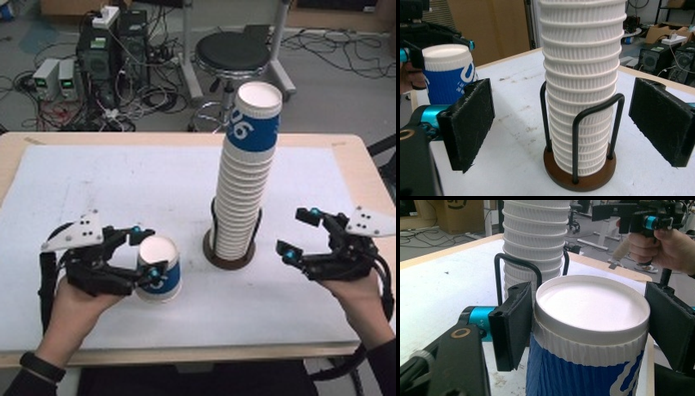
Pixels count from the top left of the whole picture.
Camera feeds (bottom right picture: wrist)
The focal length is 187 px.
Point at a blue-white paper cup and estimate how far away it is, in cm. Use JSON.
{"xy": [589, 340], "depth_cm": 7.4}
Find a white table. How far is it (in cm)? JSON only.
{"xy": [428, 293], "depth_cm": 33.8}
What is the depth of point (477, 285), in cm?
38.4
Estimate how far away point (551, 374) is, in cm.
8.4
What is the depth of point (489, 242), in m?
0.594
